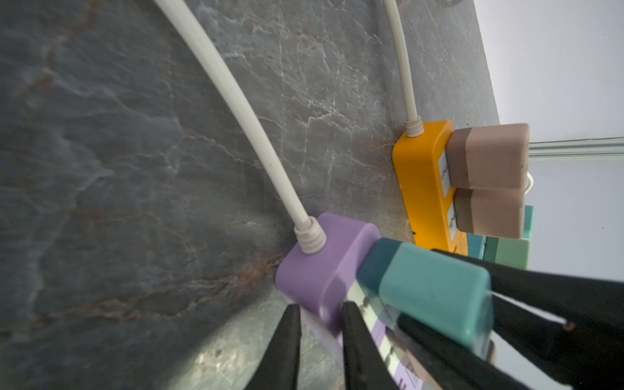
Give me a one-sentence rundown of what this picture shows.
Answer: A wrist camera view of a dark marbled surface with purple and orange strips on white cords, block-shaped pieces attached to them, and black gripper fingers in the foreground.
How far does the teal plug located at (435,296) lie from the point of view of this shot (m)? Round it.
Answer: ~0.08 m
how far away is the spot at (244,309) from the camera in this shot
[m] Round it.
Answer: ~0.10 m
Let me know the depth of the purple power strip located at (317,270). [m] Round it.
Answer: ~0.10 m
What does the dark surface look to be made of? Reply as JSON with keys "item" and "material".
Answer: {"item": "dark surface", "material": "marble or marble-look stone"}
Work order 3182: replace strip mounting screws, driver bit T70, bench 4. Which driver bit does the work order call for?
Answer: T70
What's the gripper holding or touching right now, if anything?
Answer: The black fingers seem to be at a teal block-shaped piece on the purple strip.
